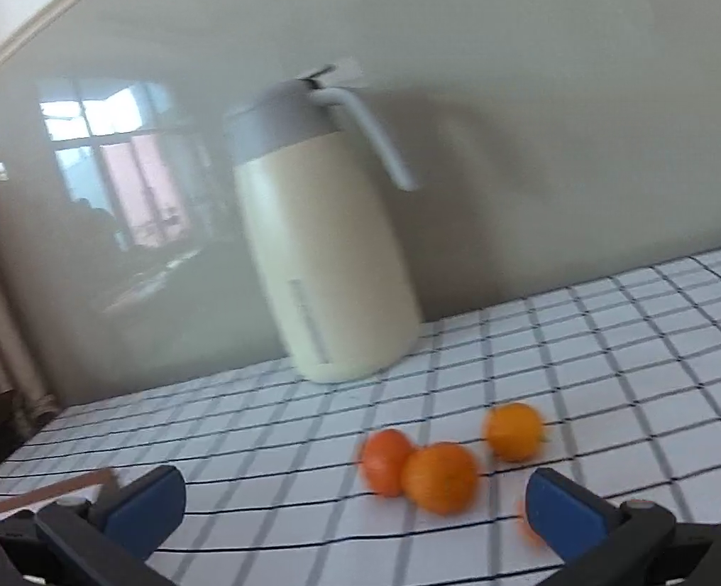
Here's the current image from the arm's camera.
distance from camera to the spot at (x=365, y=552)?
25.7 centimetres.
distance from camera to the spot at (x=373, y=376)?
47.8 centimetres.
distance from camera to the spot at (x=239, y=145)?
46.3 centimetres.
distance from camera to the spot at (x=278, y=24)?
53.9 centimetres.
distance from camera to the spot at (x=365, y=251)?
46.4 centimetres.
